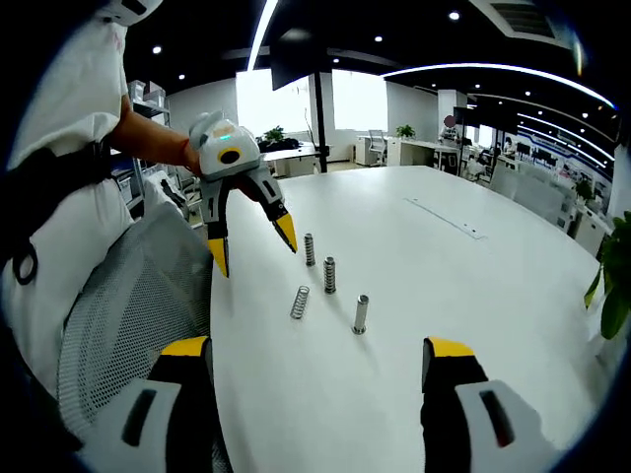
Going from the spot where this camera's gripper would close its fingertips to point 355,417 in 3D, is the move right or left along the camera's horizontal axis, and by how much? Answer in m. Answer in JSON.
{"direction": "right", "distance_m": 0.031}

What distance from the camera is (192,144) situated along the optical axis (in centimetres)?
19.6

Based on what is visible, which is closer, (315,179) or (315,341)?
(315,341)

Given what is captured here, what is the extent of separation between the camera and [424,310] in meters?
0.26

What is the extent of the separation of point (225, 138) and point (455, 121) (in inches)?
167.58

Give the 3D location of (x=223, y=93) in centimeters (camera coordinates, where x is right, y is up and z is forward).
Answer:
(-208.4, 330.2, 328.8)

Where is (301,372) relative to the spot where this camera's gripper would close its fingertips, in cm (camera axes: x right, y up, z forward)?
(-2.3, -7.8, 7.0)

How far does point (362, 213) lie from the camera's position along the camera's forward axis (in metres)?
0.54

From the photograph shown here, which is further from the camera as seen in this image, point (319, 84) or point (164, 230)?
point (319, 84)

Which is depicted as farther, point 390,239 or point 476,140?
point 476,140

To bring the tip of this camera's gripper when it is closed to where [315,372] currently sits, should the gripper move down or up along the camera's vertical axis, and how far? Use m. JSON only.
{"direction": "down", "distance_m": 0.078}

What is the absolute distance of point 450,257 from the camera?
35.0 cm

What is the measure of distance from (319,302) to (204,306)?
20.0 centimetres

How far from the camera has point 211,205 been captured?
23.8cm

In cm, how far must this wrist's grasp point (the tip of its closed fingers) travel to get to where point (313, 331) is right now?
12.9

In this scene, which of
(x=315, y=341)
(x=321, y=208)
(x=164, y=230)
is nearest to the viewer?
(x=315, y=341)

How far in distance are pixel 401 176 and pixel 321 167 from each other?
464 mm

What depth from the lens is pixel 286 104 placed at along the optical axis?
3835 mm

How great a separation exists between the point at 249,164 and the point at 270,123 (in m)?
4.63

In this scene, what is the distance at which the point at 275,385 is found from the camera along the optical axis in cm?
18.2

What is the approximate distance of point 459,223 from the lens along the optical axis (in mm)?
469

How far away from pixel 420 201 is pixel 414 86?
20.872 ft

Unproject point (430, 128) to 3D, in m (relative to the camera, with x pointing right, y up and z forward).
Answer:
(3.501, 3.653, 5.129)

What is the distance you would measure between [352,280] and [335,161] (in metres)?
5.21

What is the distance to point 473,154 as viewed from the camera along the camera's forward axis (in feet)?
10.64

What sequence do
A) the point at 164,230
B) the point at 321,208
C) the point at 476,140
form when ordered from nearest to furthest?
the point at 164,230
the point at 321,208
the point at 476,140

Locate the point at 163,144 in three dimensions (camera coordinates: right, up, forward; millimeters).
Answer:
(-259, 167, 244)
